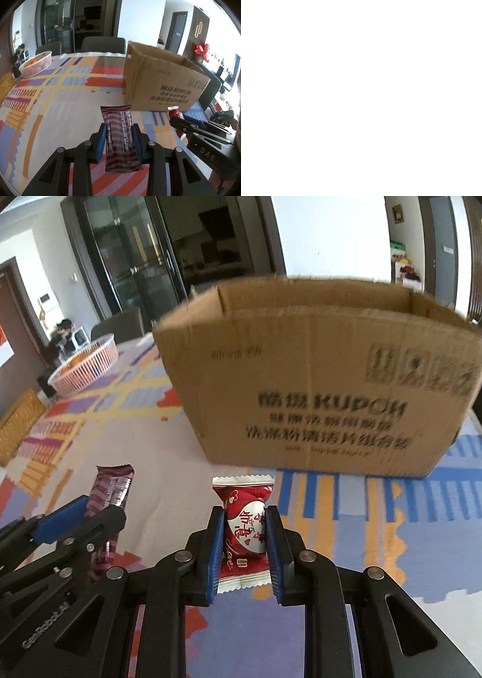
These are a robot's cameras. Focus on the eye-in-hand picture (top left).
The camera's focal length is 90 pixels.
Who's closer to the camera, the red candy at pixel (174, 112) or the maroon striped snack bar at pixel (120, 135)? maroon striped snack bar
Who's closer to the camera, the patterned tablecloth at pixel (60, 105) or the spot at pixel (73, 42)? patterned tablecloth at pixel (60, 105)
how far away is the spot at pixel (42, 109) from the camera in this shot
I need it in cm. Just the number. 21.3
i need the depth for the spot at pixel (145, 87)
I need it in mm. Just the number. 189
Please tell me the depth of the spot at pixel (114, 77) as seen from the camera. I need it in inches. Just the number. 14.2
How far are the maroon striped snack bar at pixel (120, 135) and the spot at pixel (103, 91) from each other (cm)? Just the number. 20.5
